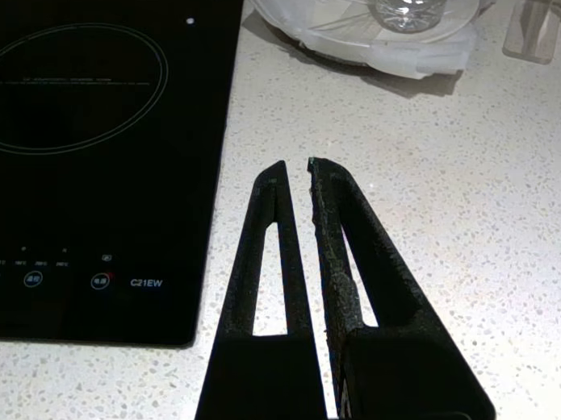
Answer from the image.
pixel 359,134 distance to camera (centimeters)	44.5
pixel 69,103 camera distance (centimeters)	46.3
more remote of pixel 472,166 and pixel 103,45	pixel 103,45
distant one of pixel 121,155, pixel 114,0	pixel 114,0
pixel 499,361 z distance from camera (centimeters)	32.8
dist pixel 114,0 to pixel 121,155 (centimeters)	24.1
